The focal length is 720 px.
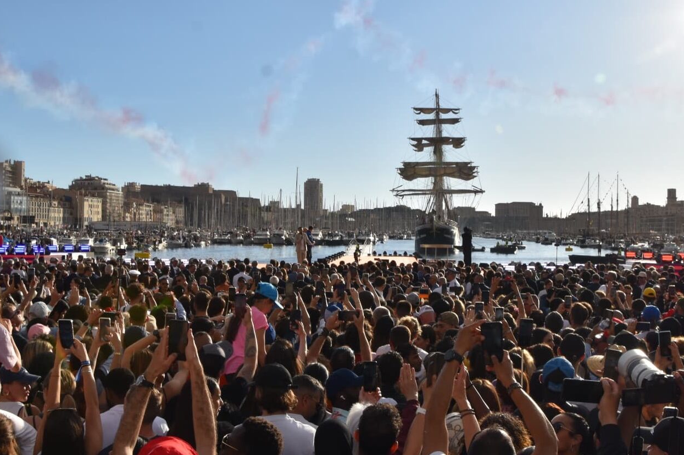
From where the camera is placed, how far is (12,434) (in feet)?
13.1

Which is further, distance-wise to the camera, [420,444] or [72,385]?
[72,385]

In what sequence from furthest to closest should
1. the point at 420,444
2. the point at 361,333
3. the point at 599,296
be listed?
the point at 599,296
the point at 361,333
the point at 420,444

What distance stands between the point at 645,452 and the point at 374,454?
1.92m

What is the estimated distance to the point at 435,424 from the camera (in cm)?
381

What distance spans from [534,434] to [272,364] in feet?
6.63

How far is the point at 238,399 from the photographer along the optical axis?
20.6ft

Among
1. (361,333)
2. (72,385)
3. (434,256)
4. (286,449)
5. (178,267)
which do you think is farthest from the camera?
(434,256)

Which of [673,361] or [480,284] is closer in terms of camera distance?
[673,361]

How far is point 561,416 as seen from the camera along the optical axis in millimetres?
4318

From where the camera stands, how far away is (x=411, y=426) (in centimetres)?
391

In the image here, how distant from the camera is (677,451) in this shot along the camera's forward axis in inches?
145

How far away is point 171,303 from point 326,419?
7.26 meters

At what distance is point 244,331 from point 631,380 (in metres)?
3.92

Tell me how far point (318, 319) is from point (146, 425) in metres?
6.52

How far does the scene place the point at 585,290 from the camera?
13615mm

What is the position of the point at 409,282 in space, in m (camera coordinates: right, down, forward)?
(1.89, 1.55, 19.91)

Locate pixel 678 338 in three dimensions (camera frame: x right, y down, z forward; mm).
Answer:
(3614, 1200, 7540)

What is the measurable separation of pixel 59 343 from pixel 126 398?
68.6 inches

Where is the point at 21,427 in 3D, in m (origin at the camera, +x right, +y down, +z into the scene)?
(-2.06, 1.29, 4.74)

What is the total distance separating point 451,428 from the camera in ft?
15.5

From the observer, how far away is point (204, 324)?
751 cm

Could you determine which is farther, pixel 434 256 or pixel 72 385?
pixel 434 256
